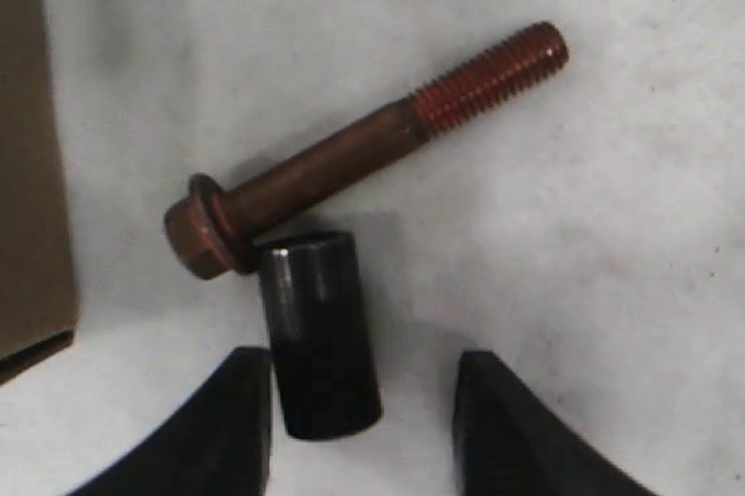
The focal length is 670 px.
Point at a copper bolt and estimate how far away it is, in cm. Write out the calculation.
Pixel: (213, 224)
Edges: (172, 246), (538, 83)
Size in pixels = √((538 - 172)² + (246 - 83)²) = 401 px
Real size ≈ 7.1 cm
Distance from the camera = focal length × real size / size in pixels = 670 × 7.1 / 401 = 11.9 cm
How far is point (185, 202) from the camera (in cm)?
12.1
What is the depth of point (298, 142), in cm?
12.9
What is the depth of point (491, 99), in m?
0.12
